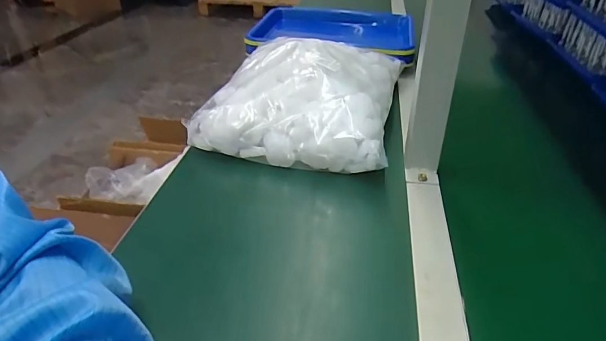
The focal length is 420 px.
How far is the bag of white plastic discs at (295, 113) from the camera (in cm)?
64.6
